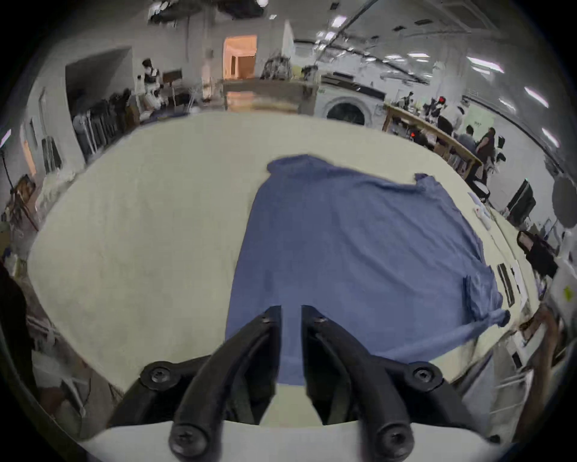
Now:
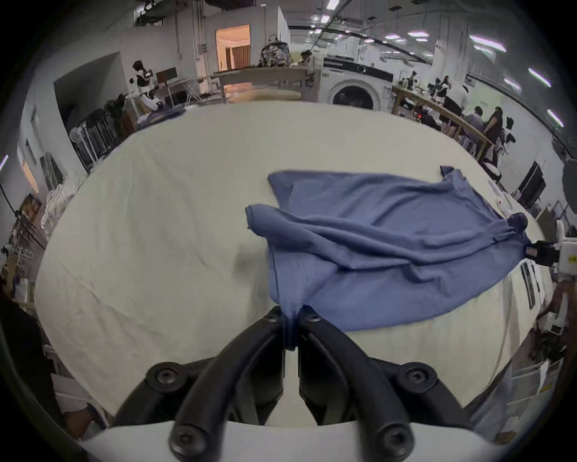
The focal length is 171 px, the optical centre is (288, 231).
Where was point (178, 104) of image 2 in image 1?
[180, 105]
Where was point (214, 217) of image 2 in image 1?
[214, 198]
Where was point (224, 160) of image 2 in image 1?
[225, 156]
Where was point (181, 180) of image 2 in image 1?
[187, 169]
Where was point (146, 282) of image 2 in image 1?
[149, 245]
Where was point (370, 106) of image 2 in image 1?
[362, 122]
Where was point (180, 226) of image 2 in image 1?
[184, 203]
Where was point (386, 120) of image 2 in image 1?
[374, 134]
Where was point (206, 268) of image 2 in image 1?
[205, 234]
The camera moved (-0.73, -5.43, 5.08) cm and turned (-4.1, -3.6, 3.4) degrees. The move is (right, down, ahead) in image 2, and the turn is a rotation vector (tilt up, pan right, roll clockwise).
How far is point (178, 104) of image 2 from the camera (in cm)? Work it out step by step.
In image 1: (180, 105)
Lens distortion: too large to triangulate
Depth by eye ≈ 332.5 cm
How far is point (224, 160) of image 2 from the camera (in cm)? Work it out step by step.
In image 1: (225, 156)
Lens distortion: too large to triangulate
Depth by eye ≈ 34.9 cm
